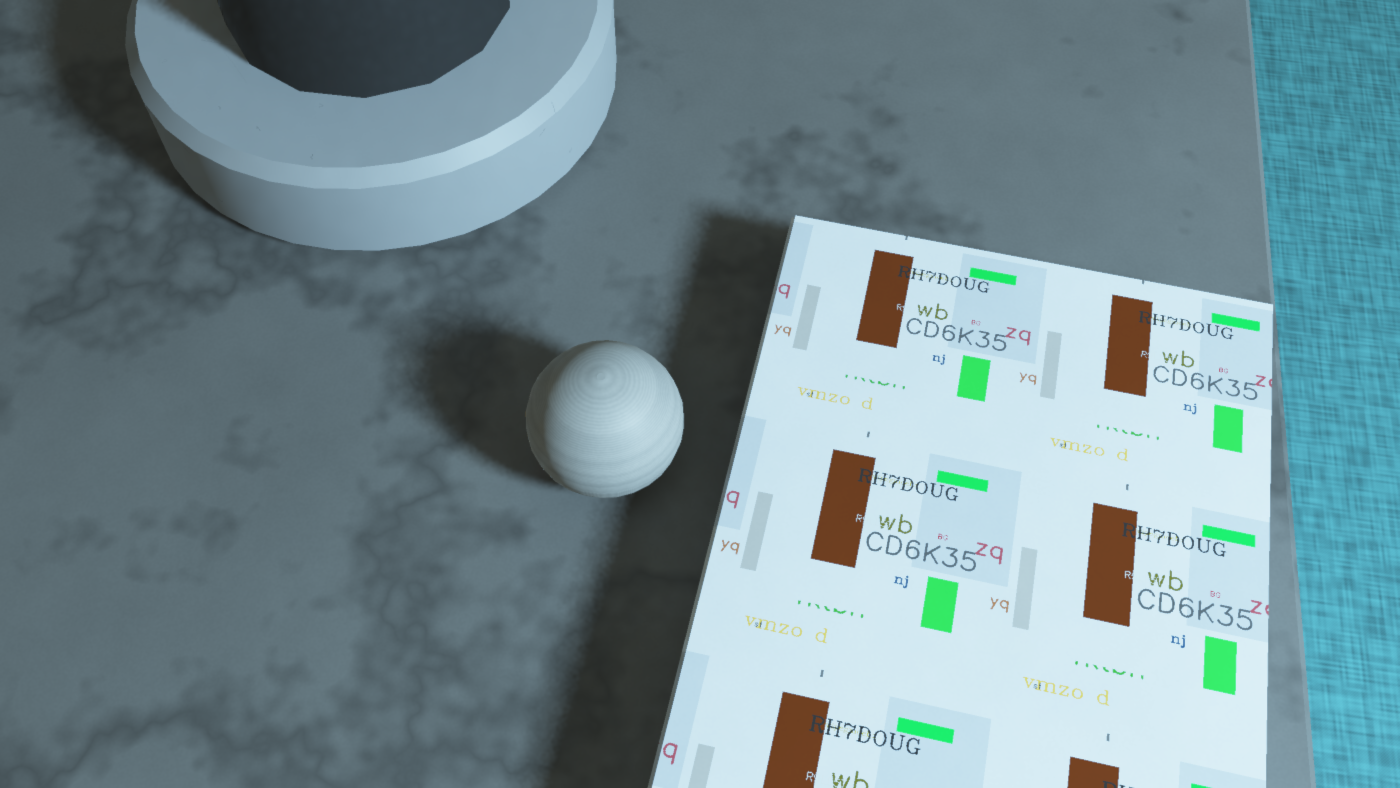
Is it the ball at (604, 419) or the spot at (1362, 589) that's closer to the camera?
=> the ball at (604, 419)
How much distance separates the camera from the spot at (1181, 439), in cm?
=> 34.4cm
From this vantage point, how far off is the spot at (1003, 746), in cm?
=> 30.2cm
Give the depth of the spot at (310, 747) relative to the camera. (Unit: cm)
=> 32.4cm
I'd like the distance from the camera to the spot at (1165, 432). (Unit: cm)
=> 34.5cm
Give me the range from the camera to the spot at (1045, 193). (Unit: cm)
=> 41.5cm
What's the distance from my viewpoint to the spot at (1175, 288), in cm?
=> 36.9cm
